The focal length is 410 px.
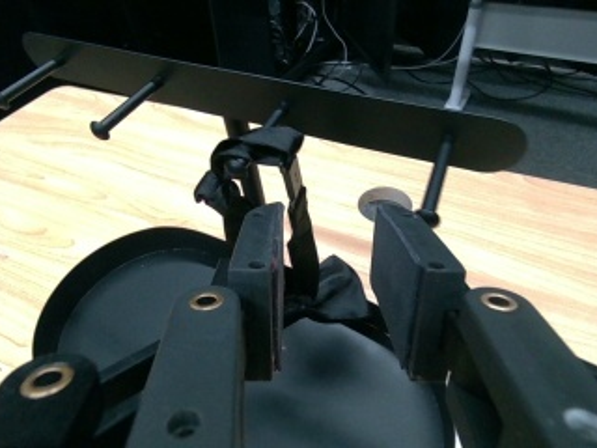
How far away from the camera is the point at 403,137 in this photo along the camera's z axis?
0.505 feet

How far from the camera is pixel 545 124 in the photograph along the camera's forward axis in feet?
4.81

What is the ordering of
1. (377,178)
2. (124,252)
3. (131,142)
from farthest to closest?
1. (131,142)
2. (377,178)
3. (124,252)

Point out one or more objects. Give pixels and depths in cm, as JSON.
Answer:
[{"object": "black rack", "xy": [275, 98], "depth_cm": 16.6}]

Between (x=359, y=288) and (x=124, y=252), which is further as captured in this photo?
(x=124, y=252)

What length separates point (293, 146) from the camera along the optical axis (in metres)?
0.15

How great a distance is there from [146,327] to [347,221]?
19.0 cm

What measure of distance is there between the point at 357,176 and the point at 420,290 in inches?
13.36

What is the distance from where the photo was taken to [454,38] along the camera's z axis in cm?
167.1

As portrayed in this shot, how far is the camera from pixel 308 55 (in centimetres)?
173.4

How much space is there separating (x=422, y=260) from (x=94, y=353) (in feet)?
0.97

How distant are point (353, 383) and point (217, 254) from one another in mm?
151

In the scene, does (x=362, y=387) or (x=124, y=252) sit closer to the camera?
(x=362, y=387)

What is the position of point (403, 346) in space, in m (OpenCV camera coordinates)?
(0.022, 0.026, 0.085)

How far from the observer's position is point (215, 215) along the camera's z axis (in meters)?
0.39

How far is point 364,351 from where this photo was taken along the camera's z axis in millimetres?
278

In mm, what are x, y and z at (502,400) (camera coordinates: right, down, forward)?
(28, 24, 56)

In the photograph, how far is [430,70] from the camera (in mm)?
1787
